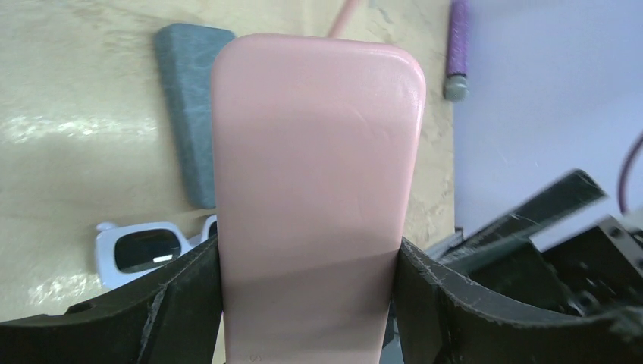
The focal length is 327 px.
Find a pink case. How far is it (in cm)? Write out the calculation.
Position in the image: (314, 174)
Endpoints: (217, 198), (407, 198)
Size in the image = 407 − 217 = 190 px
Physical size ≈ 6.5 cm
Distance from the camera = focal length × physical size / size in the image = 327 × 6.5 / 190 = 11.2 cm
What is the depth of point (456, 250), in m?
0.20
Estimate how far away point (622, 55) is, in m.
0.59
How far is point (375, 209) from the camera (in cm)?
11.5
